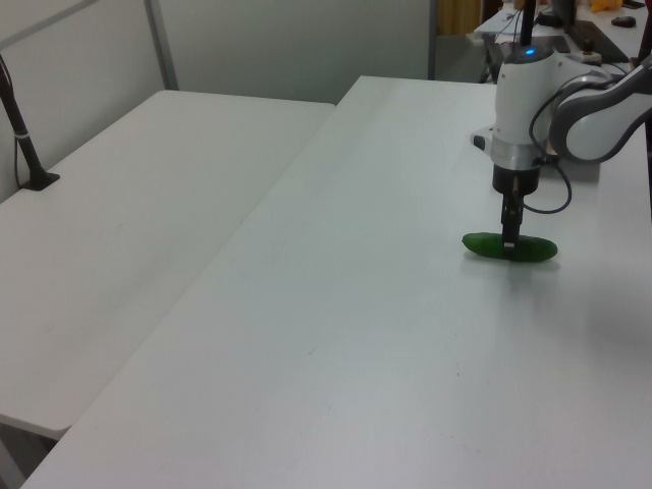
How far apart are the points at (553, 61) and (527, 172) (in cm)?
18.3
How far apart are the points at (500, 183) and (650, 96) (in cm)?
27.5
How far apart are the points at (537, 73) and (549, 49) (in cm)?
4.8
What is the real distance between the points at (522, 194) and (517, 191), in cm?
1.1
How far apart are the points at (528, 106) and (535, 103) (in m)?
0.011
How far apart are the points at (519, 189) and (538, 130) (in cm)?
10.7
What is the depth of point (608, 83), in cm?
90.1
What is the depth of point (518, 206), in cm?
103.9
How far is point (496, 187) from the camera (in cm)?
104.8
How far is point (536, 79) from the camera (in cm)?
90.6
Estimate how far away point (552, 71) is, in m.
0.909
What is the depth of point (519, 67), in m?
0.907
